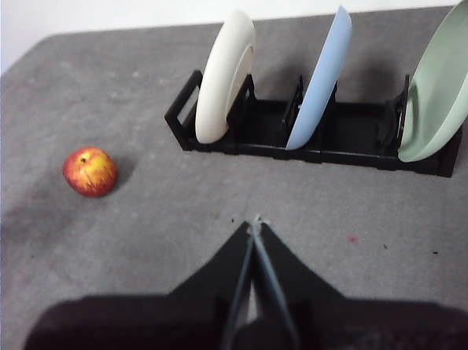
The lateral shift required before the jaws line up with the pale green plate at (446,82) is 23.4 cm to the right.
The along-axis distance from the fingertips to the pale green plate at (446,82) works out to 33.1 cm.
